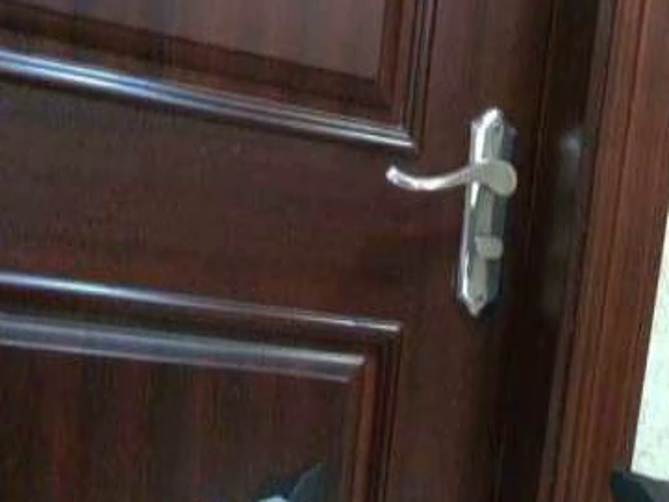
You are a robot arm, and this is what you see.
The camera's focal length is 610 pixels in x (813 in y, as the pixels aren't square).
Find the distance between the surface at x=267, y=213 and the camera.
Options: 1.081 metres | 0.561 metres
0.561 metres

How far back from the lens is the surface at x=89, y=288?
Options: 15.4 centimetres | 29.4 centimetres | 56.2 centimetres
56.2 centimetres

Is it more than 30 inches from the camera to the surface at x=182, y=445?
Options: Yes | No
No

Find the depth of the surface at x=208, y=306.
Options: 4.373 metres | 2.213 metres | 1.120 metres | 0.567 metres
0.567 metres

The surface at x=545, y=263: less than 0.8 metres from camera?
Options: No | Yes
Yes

